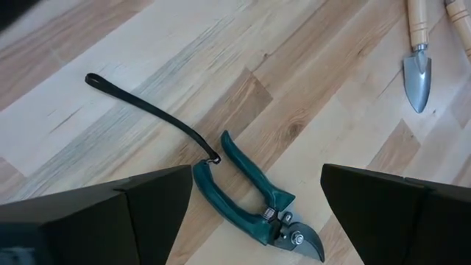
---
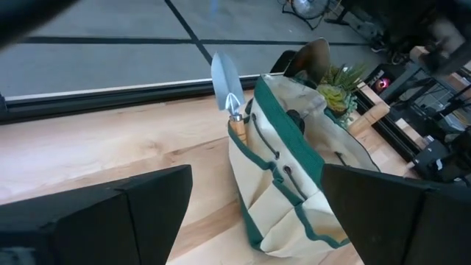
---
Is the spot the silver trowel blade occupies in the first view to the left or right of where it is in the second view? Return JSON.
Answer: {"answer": "right"}
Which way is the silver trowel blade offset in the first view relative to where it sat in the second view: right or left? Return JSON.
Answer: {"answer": "right"}
